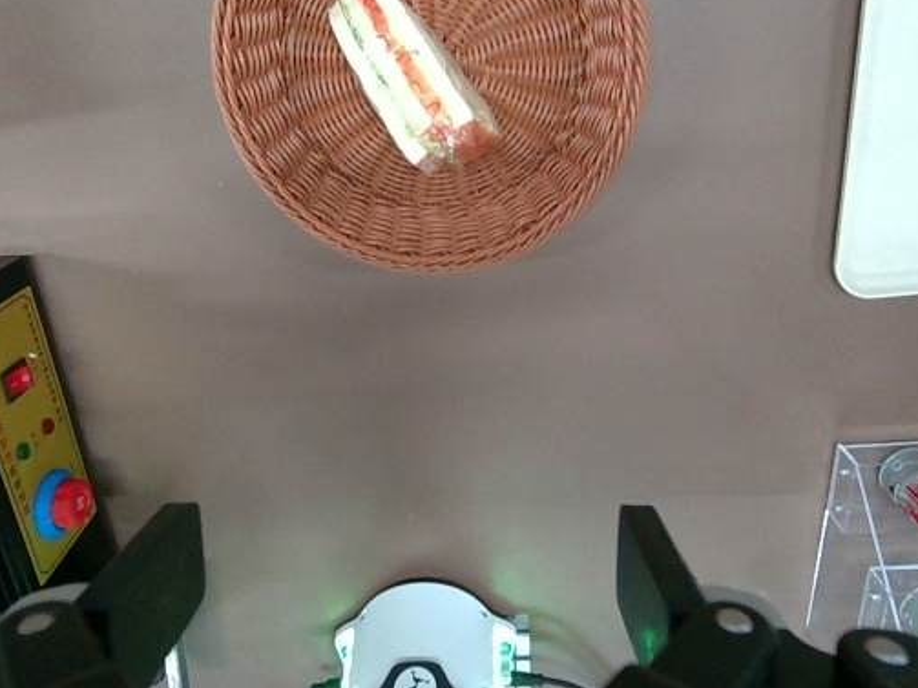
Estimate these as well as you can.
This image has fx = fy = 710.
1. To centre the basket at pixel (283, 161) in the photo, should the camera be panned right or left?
left
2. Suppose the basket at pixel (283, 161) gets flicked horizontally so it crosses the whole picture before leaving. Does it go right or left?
right
